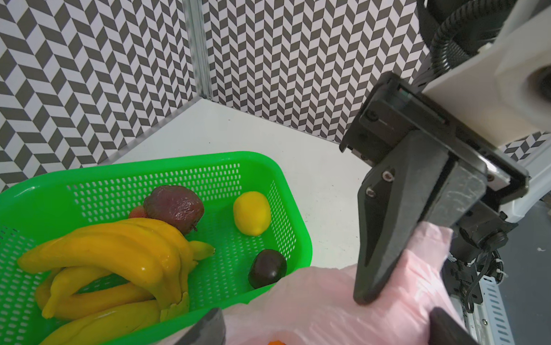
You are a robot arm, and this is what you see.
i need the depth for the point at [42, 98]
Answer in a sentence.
The point at [42, 98] sits about 470 mm away.
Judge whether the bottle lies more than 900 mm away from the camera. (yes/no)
No bottle in view, so I can't say.
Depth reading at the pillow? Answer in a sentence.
The camera can't see the pillow from here.
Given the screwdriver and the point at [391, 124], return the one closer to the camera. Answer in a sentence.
I don't see a screwdriver.
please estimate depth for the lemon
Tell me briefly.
Approximately 430 mm.
